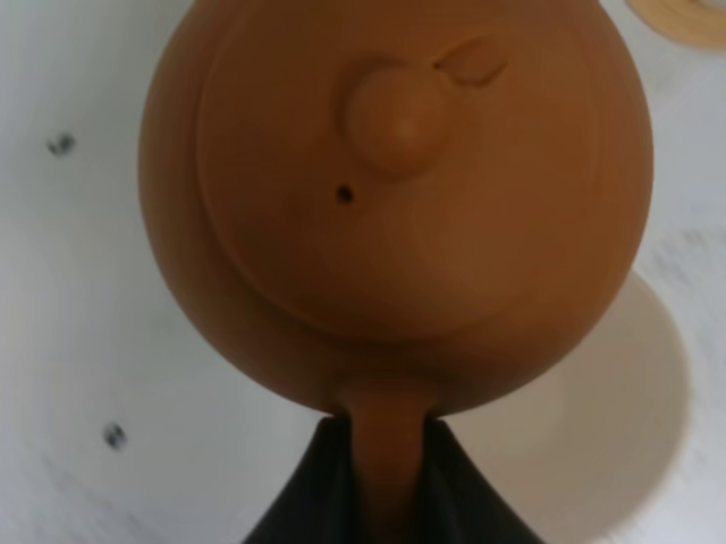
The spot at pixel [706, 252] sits 22 cm from the camera.
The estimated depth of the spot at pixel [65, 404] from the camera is 25 cm.
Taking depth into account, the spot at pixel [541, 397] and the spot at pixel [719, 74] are 12 cm apart.
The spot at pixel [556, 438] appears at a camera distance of 22 cm.
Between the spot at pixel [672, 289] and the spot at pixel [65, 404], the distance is 21 cm.
